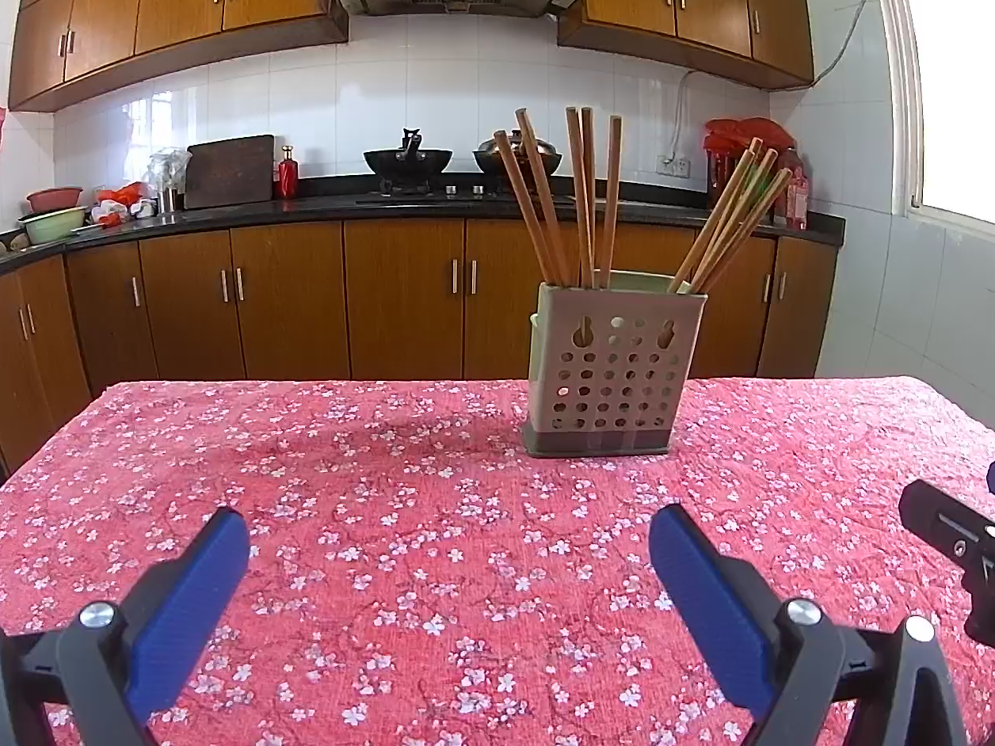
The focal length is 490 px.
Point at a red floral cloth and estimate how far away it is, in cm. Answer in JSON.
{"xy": [451, 666], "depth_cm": 20.7}
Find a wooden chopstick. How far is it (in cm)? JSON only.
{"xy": [557, 255], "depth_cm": 31.3}
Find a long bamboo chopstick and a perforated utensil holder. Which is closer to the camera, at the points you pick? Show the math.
Long bamboo chopstick: pixel (570, 112), depth: about 25.2 cm
Perforated utensil holder: pixel (610, 355), depth: about 35.6 cm
Depths: 25.2 < 35.6
Closer to the camera: long bamboo chopstick
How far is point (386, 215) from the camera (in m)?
1.408
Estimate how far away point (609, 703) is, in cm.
18.2
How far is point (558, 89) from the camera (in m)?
1.750
